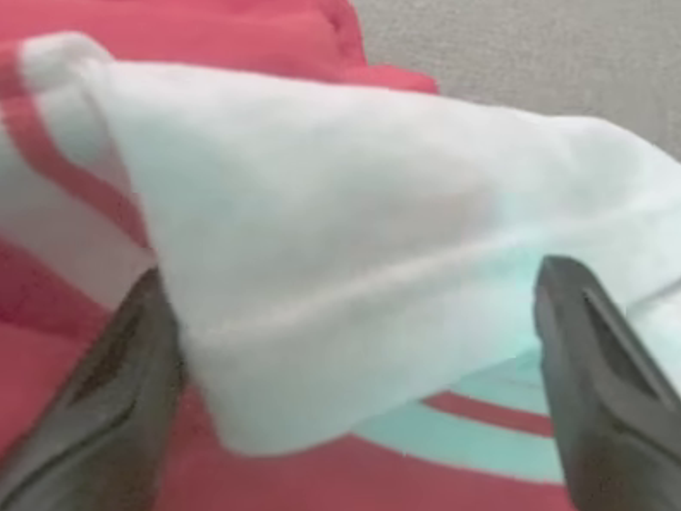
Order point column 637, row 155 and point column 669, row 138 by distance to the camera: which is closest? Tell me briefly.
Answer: Point column 637, row 155 is nearer the lens.
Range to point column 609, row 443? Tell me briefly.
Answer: About 81 mm.
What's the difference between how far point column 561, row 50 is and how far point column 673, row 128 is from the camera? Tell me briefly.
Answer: Something like 39 mm.
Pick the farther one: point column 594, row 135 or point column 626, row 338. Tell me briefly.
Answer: Point column 594, row 135 lies farther out.
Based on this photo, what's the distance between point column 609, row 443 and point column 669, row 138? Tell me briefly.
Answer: It comes to 155 mm.
